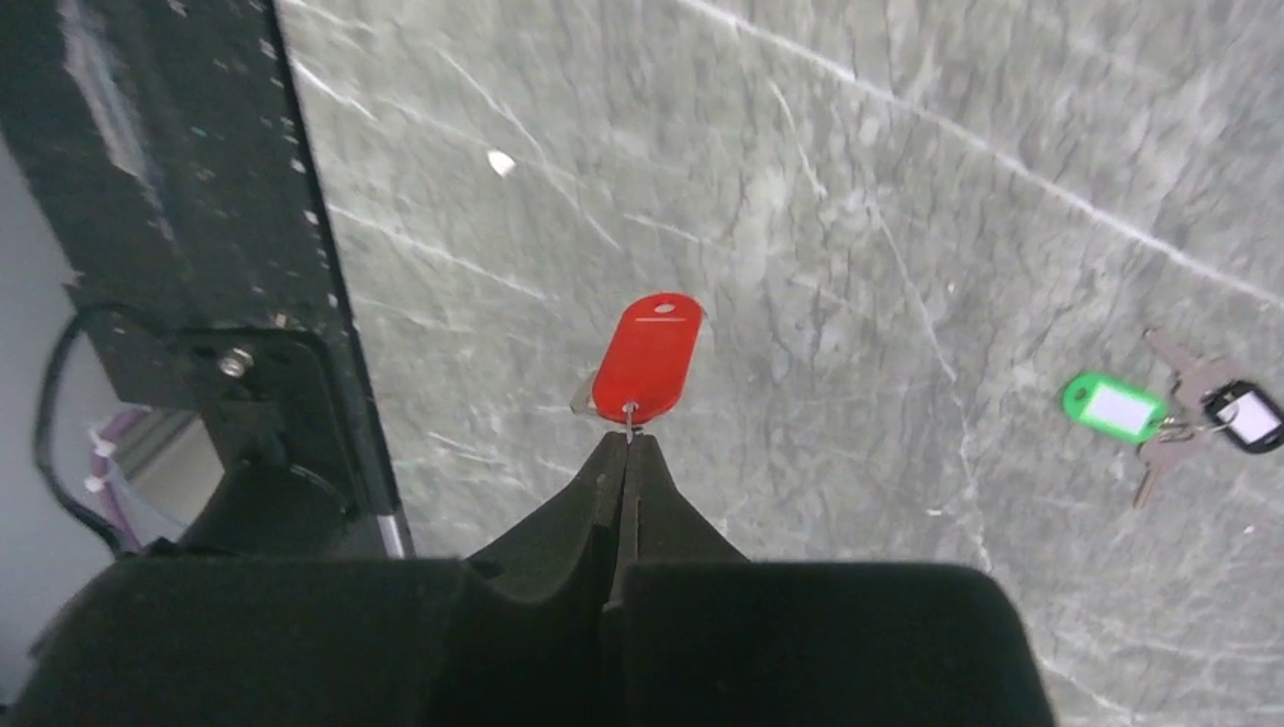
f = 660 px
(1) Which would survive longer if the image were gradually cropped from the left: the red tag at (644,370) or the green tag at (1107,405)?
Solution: The green tag.
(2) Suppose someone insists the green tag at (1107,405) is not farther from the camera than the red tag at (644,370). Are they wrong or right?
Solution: Wrong.
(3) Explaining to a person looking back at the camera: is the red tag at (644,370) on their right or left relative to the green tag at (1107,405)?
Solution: Right.
